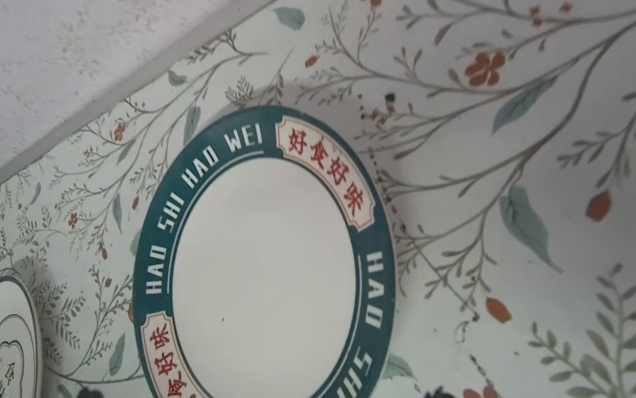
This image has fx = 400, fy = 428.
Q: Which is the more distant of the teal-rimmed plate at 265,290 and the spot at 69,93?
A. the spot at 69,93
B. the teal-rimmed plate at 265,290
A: A.
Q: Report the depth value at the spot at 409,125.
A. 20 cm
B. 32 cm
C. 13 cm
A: A.
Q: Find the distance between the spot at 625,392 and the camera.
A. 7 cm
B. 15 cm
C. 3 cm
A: B.
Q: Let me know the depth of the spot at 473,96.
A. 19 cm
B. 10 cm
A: A.
